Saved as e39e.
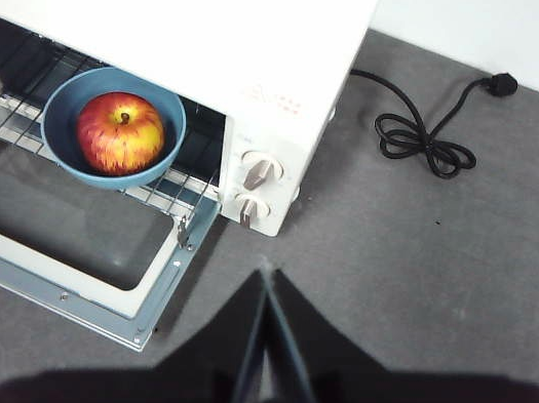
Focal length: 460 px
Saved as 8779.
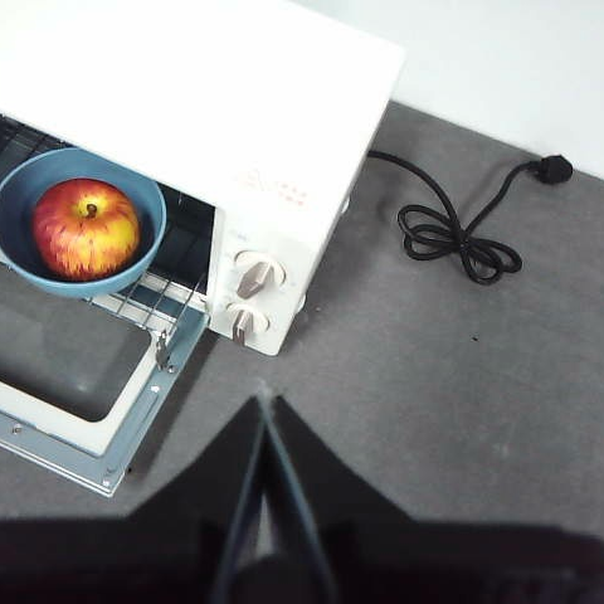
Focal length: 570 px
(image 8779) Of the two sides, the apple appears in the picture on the left.
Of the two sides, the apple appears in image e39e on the left.
